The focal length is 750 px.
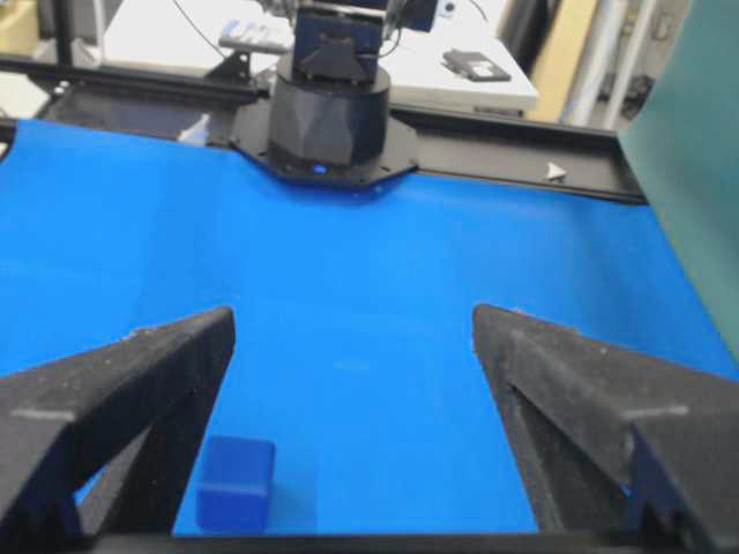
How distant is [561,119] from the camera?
2582mm

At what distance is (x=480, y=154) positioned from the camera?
86.8 cm

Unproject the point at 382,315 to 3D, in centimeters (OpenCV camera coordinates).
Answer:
(1.5, 2.3, 60.7)

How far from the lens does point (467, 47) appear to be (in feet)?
4.23

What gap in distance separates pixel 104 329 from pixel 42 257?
102mm

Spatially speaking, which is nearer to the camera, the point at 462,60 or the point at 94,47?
the point at 94,47

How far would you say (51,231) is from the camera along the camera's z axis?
0.63 m

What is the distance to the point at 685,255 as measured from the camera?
0.74 m

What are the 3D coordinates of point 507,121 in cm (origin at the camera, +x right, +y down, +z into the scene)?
(17.5, -20.3, 91.9)

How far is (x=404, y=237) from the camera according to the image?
70.3cm

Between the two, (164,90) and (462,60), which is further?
(462,60)

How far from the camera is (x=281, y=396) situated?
0.52 m

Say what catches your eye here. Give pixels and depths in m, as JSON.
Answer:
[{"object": "block", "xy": [236, 483], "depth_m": 0.402}]

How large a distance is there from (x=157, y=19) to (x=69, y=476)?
3.926 ft

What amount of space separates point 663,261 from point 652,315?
0.10 metres

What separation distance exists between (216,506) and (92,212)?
350 mm

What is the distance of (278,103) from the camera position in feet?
2.50

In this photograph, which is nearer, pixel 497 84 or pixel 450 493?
pixel 450 493
